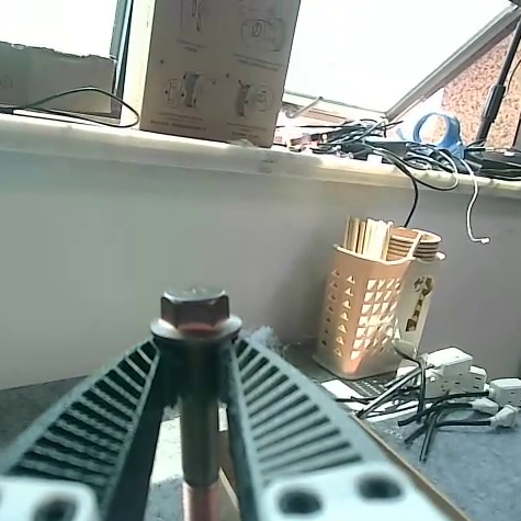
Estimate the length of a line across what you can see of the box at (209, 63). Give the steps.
Real size ≈ 19.7 cm
Endpoints: (128, 54), (285, 73)
Apparent size = √((285 - 128)² + (73 - 54)²) = 158 px
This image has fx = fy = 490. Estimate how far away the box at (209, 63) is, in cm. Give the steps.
Distance from the camera = focal length · real size / apparent size = 490 · 19.7 / 158 = 61.1 cm
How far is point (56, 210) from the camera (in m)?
0.483
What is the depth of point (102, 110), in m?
0.484
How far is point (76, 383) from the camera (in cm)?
52.9
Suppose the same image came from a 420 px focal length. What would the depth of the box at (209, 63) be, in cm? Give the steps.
Distance from the camera = focal length · real size / apparent size = 420 · 19.7 / 158 = 52.4 cm
